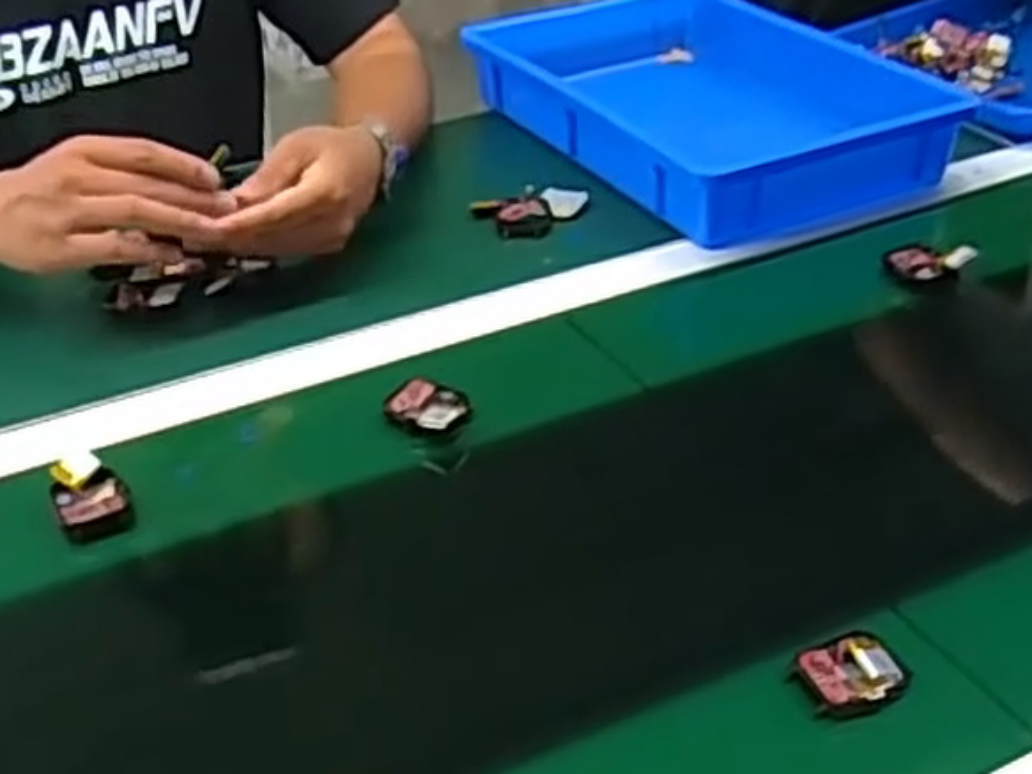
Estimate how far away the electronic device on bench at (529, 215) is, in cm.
87.3
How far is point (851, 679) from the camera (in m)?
0.515
